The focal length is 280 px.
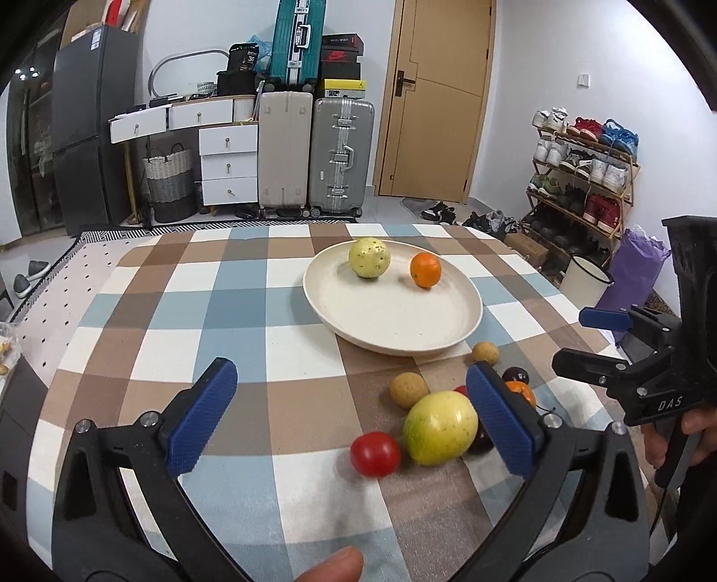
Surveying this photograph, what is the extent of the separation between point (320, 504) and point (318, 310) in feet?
0.641

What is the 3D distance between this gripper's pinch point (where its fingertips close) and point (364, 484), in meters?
0.132

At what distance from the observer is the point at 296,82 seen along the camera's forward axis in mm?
1457

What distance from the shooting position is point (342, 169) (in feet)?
5.683

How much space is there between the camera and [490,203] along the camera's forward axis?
8.141ft

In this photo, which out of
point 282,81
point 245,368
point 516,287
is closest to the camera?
point 245,368

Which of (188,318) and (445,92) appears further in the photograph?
(445,92)

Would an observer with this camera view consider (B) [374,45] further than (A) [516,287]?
Yes

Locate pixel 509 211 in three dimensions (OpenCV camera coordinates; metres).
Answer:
(1.485, -0.649, 2.223)

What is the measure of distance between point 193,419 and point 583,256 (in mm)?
1950

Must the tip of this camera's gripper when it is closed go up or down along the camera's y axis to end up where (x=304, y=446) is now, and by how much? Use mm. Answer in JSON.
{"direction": "down", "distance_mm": 101}

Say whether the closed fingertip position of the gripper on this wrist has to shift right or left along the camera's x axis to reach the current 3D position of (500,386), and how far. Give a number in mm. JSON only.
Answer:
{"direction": "right", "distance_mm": 54}

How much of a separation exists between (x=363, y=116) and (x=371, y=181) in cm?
93.2

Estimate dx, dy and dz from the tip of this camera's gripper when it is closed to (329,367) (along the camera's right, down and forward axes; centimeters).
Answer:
(-2.2, 5.4, 14.4)

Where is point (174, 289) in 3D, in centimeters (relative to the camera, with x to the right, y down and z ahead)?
(-24.2, 1.2, 32.3)

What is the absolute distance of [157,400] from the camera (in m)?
0.193

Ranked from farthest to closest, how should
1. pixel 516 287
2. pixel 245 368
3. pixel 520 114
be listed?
pixel 520 114 > pixel 516 287 > pixel 245 368

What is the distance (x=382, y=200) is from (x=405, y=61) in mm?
1352

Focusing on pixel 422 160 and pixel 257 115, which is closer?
pixel 257 115

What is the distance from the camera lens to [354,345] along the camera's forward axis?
0.305 m

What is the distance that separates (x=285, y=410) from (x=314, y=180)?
1739 mm

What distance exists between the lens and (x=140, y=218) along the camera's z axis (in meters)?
1.725

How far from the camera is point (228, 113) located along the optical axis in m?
1.332

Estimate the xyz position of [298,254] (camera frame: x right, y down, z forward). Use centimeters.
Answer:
(-8.6, -4.4, 45.3)

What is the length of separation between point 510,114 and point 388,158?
1.329m

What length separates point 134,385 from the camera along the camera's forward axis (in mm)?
196

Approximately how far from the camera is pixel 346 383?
26.0 cm
